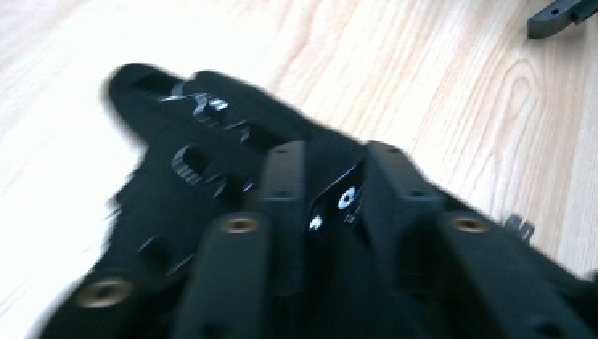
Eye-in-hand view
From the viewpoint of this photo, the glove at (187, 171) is 5.3 in away.
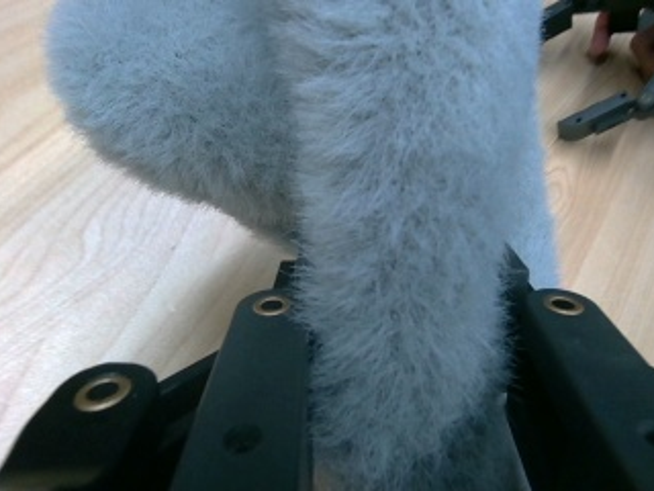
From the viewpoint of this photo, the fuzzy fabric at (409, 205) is 2.7 in away.
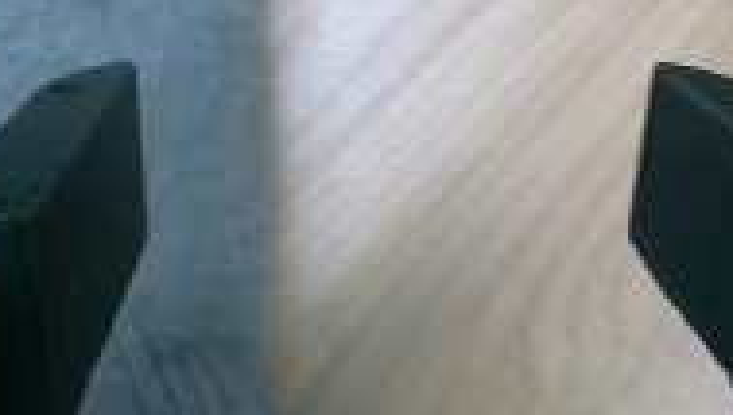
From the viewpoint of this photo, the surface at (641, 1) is 6.5 in away.
